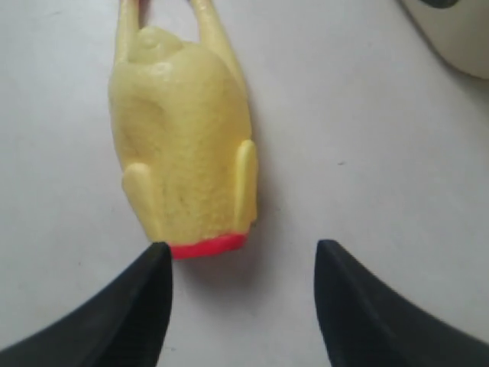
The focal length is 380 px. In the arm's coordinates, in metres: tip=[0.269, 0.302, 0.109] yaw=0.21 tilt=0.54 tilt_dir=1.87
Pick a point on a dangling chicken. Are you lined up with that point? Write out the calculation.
Dangling chicken: pixel (186, 149)
Where the gripper would land: (247, 251)
Offset right in the image ≈ -0.031 m
Offset up in the image ≈ 0.053 m
Image right, in the arm's axes = (cos(yaw), sin(yaw)) = (cos(0.21), sin(0.21)) = (0.978, 0.208)
Image up, in the arm's axes = (-sin(yaw), cos(yaw)) = (-0.208, 0.978)
Move = offset right * image right + offset up * image up = -0.031 * (0.978, 0.208) + 0.053 * (-0.208, 0.978) = (-0.041, 0.045) m
New position = tip + move = (0.269, 0.302) + (-0.041, 0.045) = (0.228, 0.347) m
Length of the move = sqrt((-0.041)^2 + 0.045^2) = 0.061 m
Lined up (within 0.02 m)? 0.061 >= 0.02, so no
